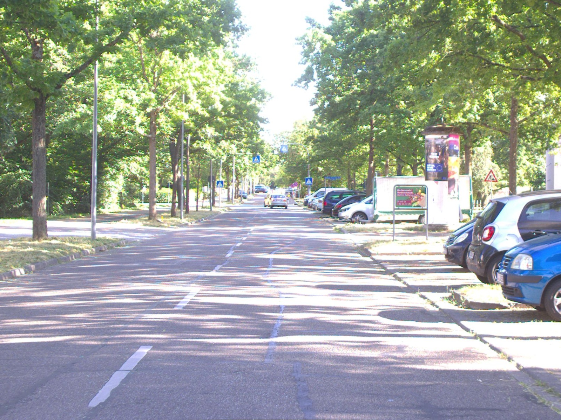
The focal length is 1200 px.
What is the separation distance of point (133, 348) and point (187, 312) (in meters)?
3.28

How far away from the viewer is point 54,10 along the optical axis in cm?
2783

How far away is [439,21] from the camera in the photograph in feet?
112

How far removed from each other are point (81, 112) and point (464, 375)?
54.9 m

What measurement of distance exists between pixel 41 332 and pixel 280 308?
359cm

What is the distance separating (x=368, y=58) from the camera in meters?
63.5

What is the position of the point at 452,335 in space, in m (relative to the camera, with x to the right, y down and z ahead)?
(1.86, 1.35, 13.01)

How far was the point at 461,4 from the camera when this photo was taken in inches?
1163

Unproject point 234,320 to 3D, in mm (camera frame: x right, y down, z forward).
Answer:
(-542, 1294, 14117)

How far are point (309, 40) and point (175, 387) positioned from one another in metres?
55.0

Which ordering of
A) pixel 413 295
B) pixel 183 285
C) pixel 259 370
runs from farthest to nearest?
pixel 183 285 > pixel 413 295 > pixel 259 370

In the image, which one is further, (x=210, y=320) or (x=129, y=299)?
(x=129, y=299)

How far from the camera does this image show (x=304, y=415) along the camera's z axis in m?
8.17

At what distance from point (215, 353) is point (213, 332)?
154cm

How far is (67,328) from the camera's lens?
13627 mm

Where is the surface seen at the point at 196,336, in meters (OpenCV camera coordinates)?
(-0.89, 1.34, 12.81)

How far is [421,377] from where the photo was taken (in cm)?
1006

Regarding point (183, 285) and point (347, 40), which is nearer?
point (183, 285)

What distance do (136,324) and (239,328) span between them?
1.28 m

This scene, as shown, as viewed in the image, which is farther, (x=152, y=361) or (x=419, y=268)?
(x=419, y=268)

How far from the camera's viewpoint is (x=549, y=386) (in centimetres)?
952

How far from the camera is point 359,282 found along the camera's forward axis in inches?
826

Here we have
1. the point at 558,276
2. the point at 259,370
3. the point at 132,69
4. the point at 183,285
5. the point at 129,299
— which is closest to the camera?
the point at 259,370
